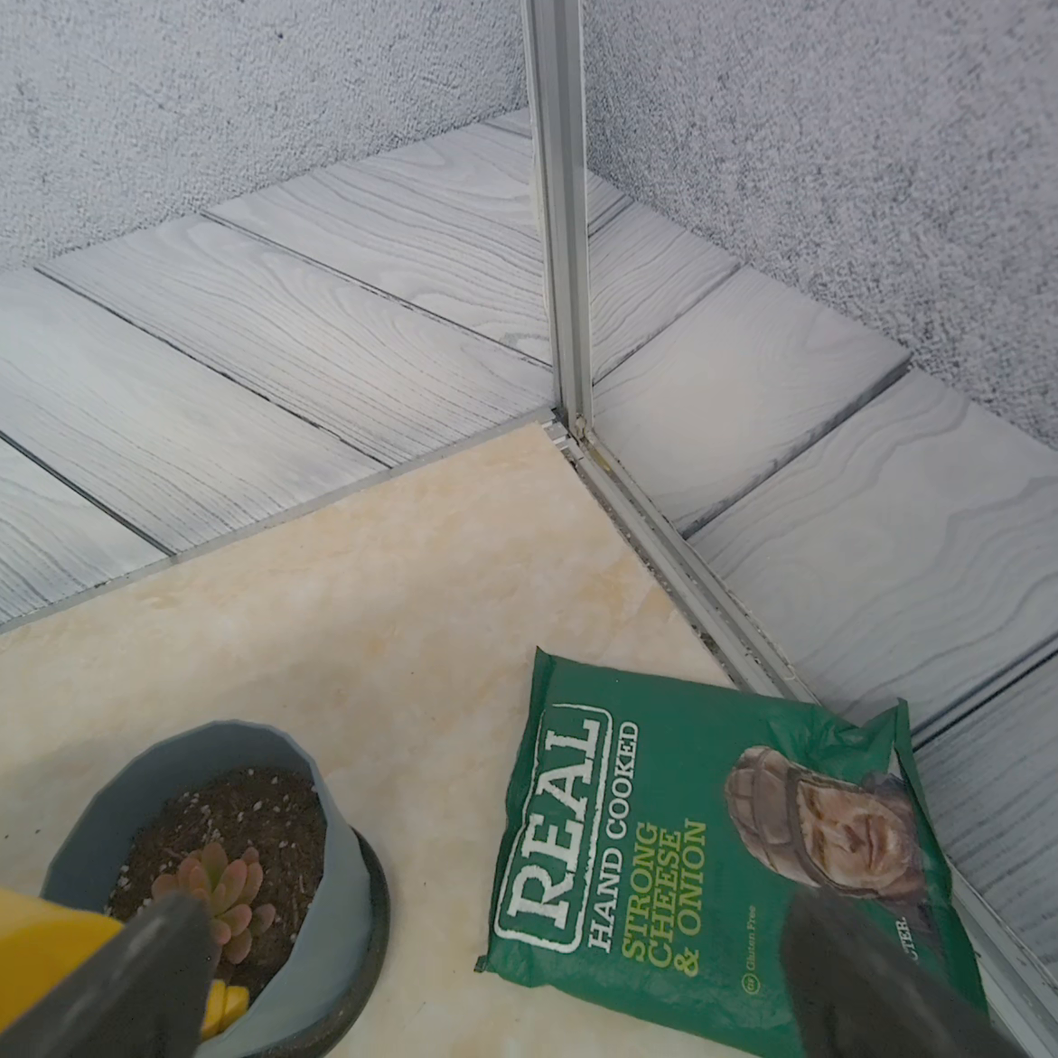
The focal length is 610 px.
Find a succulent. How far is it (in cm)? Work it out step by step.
Location: (244, 920)
Endpoints: (186, 856), (265, 931)
Span in pixels = √((265 − 186)² + (931 − 856)²) = 109 px
Real span ≈ 5.0 cm
Distance from the camera = focal length × real span / span in pixels = 610 × 5.0 / 109 = 28.0 cm
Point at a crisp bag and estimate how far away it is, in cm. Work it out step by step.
Location: (696, 803)
Endpoints: (505, 831), (949, 897)
Span in pixels = √((949 − 505)² + (897 − 831)²) = 449 px
Real span ≈ 23.6 cm
Distance from the camera = focal length × real span / span in pixels = 610 × 23.6 / 449 = 32.1 cm
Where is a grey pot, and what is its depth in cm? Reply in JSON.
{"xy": [292, 1010], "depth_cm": 25.3}
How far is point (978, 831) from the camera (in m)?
0.352
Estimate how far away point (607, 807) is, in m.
0.359
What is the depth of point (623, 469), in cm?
61.4
